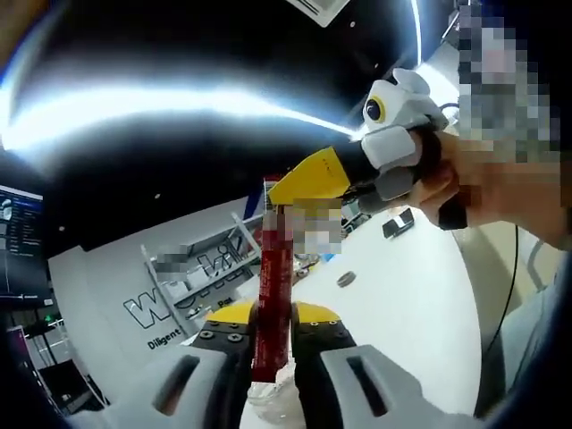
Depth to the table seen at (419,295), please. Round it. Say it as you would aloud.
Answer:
Twenty-seven centimetres
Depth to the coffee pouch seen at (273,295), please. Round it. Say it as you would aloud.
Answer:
Eleven centimetres
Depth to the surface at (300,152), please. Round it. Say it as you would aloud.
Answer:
Four hundred twenty-eight centimetres
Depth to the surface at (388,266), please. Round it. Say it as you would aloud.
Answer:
Fifty-two centimetres
